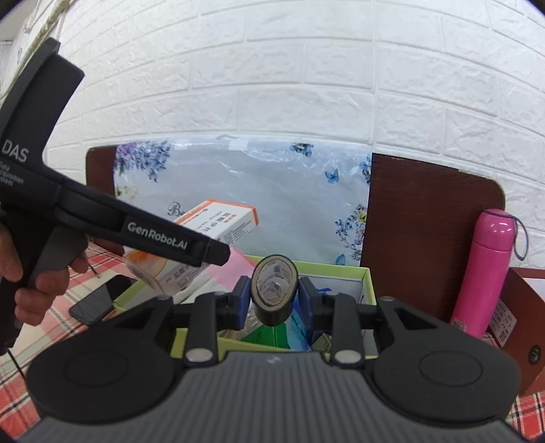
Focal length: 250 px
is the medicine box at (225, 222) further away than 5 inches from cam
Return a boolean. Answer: True
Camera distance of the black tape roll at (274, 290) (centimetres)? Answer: 13.5 centimetres
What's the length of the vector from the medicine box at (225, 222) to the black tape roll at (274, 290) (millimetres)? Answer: 102 millimetres
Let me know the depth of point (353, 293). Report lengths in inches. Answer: 13.0 inches
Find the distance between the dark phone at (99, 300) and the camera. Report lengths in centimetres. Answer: 33.5 centimetres
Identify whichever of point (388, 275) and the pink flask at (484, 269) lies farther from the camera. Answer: Point (388, 275)
